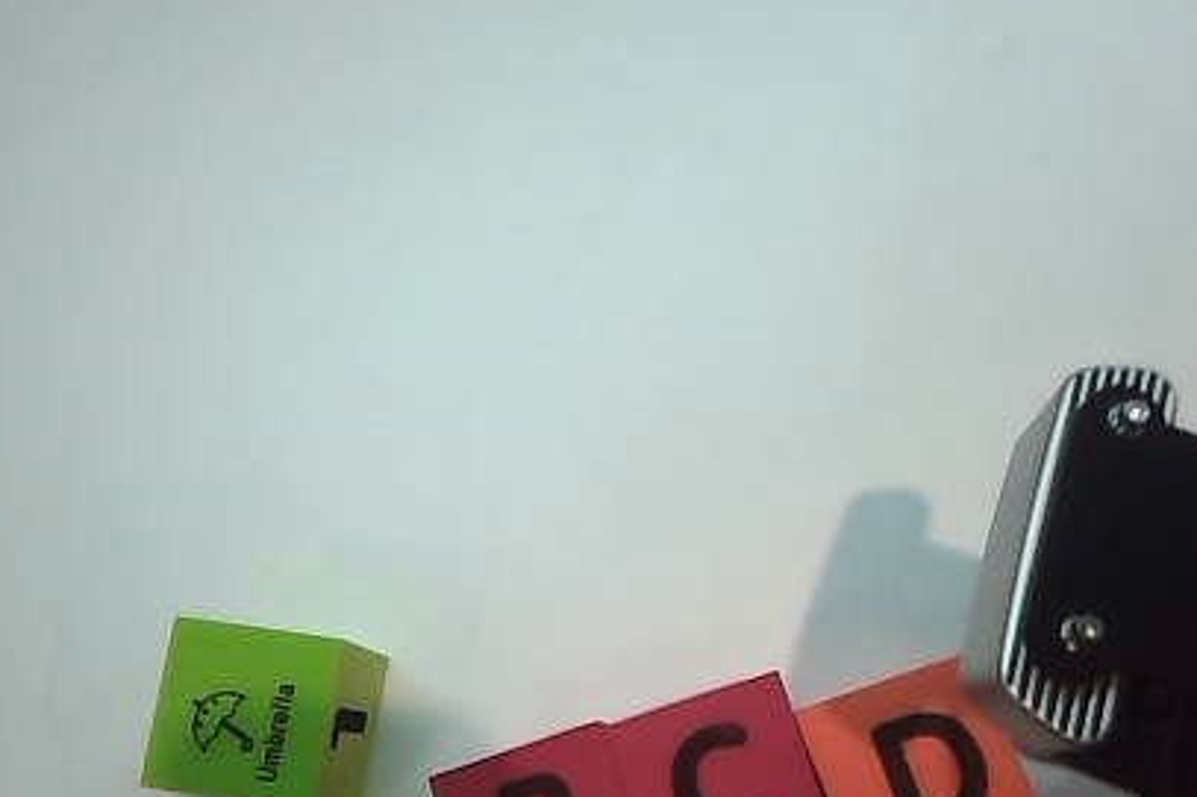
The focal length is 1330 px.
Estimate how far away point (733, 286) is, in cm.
43.7
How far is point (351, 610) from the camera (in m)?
0.437
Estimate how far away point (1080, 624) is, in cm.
24.7
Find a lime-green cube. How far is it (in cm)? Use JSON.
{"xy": [266, 716], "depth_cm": 38.2}
